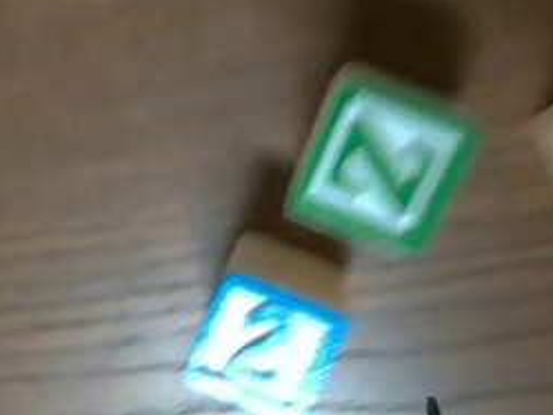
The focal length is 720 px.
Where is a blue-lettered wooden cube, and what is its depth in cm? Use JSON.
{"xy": [267, 351], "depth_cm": 16.0}
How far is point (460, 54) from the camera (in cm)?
16.5
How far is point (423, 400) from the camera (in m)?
0.194
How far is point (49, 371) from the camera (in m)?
0.203
